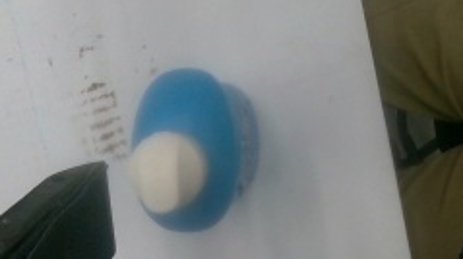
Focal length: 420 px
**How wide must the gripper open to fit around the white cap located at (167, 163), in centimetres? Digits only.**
3.2

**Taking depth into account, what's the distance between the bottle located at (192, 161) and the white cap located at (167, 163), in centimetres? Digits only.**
1.1

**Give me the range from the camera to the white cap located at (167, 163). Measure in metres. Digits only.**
0.171

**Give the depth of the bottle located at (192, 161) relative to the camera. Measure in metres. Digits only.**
0.177

